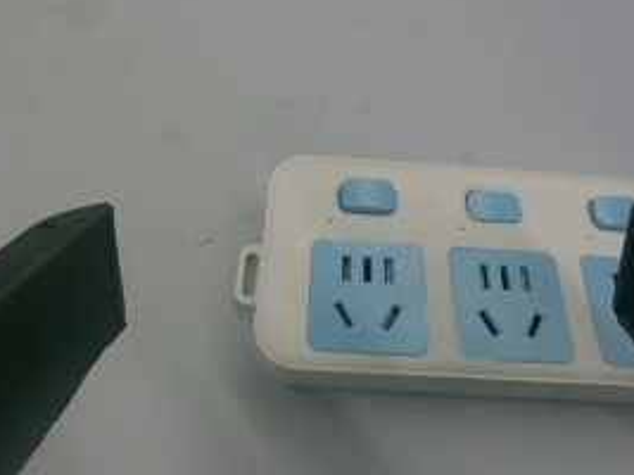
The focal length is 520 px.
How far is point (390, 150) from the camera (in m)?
0.215
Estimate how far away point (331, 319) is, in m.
0.147
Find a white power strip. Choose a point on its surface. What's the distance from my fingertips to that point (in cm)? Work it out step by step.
Where the fingertips would meet: at (362, 219), depth ≈ 11.2 cm
White power strip: at (428, 286), depth ≈ 15.4 cm
Ahead = object depth - fingertip depth = 15.4 - 11.2 = 4.2 cm
Right of the fingertips ≈ 2.3 cm
Down from the fingertips ≈ 2.2 cm
Total distance = √(ahead² + right² + down²) = √(4.2² + 2.3² + 2.2²) = 5.3 cm
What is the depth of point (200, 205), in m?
0.196
